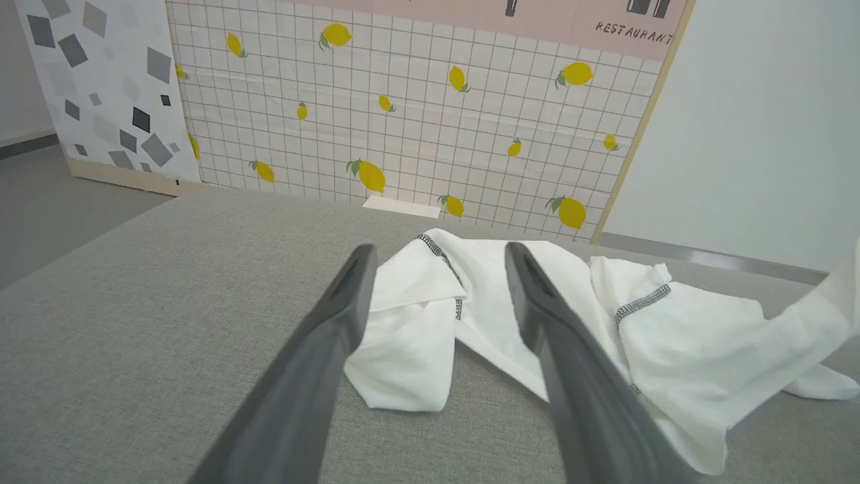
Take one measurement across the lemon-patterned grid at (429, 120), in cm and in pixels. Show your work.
Physical size ~ 124.7 cm
Edge pixels: (182, 80), (627, 152)
Size in the image = sqrt((627 - 182)**2 + (152 - 80)**2) = 451 px
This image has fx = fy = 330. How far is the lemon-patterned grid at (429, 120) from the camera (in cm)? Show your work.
Depth = focal length * physical size / size in the image = 330 * 124.7 / 451 = 91.2 cm
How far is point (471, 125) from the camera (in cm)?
88.4
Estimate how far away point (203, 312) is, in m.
0.276
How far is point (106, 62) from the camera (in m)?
0.923
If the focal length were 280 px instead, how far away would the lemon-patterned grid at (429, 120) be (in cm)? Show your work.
Depth = focal length * physical size / size in the image = 280 * 124.7 / 451 = 77.4 cm
